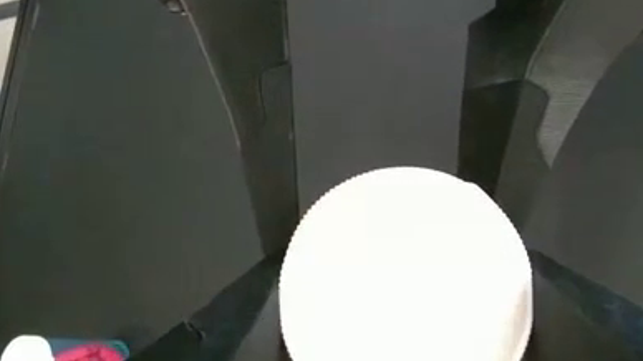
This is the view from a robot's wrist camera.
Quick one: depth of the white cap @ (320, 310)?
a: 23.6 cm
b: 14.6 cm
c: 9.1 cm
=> c
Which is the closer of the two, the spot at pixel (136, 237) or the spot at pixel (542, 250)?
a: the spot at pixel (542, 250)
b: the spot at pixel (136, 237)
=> a
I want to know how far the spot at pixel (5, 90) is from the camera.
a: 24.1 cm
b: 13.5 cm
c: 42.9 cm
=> c
